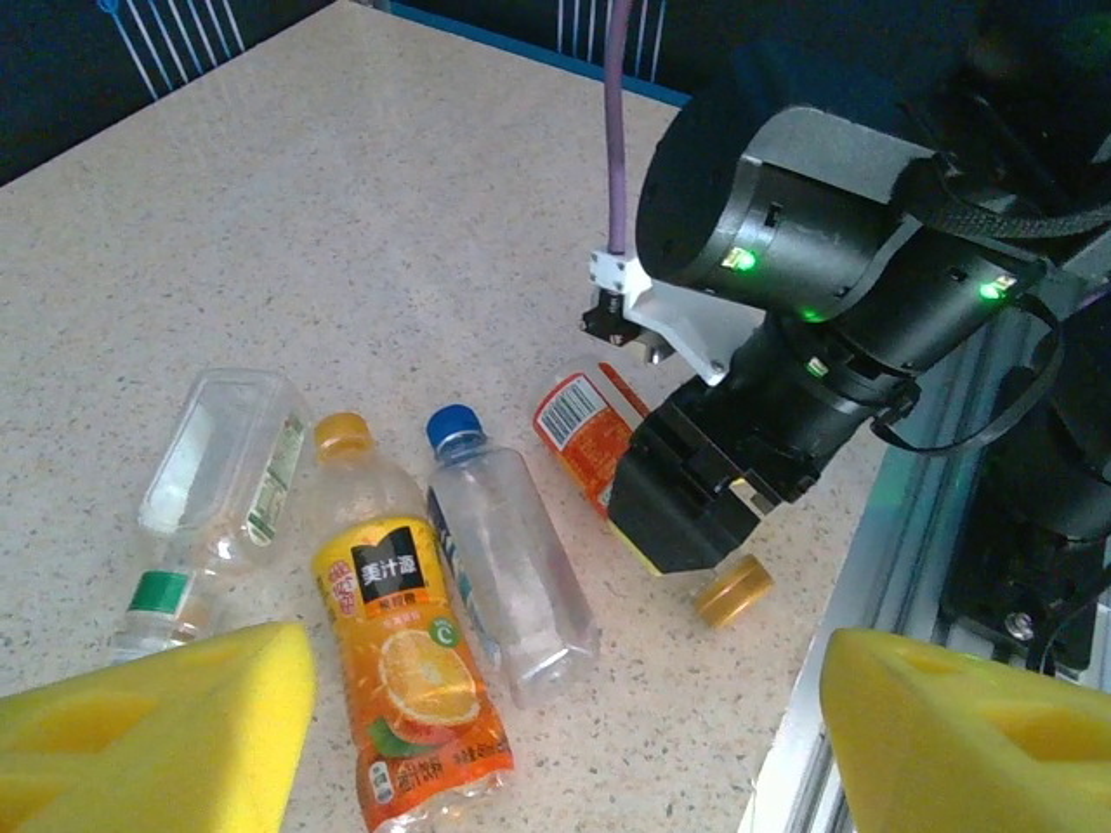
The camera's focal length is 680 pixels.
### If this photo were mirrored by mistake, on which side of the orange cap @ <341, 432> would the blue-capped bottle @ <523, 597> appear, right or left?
left

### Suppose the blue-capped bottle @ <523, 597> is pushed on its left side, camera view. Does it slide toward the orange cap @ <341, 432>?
no

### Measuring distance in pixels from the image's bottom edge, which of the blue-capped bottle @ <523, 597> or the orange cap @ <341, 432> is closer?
the blue-capped bottle

